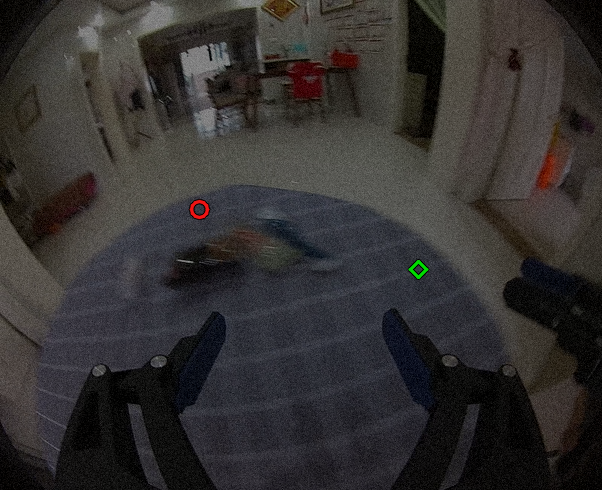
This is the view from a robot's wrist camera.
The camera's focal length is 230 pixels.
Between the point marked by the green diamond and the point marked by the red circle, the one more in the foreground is the point marked by the green diamond.
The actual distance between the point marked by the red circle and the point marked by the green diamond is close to 10 inches.
